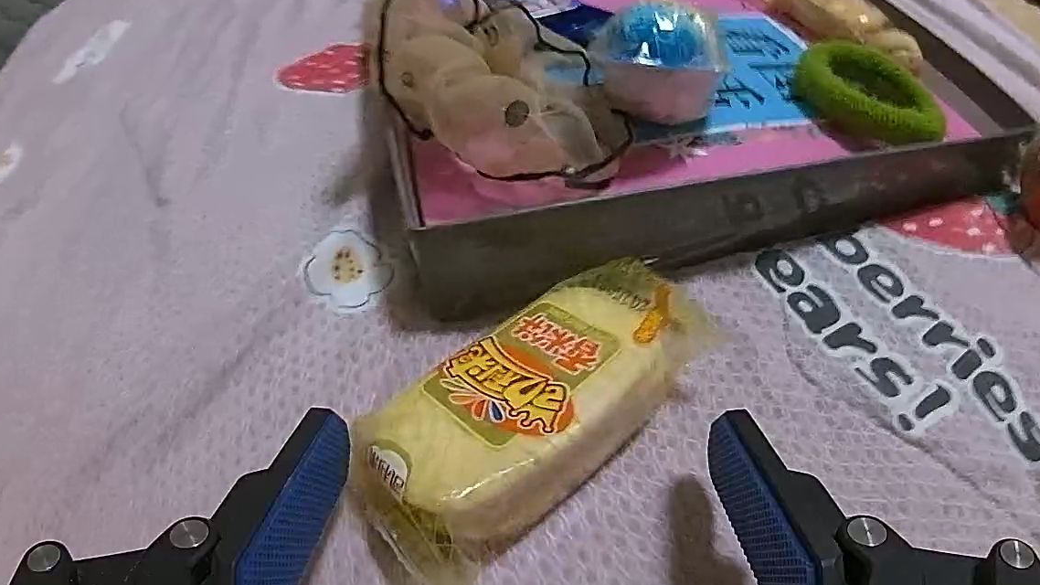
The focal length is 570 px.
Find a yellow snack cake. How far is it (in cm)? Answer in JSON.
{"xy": [509, 425], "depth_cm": 11.4}
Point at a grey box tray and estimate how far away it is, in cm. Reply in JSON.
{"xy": [499, 260], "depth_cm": 16.1}
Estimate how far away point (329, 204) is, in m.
0.20
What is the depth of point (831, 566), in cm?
6.5
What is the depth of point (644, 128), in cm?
22.4
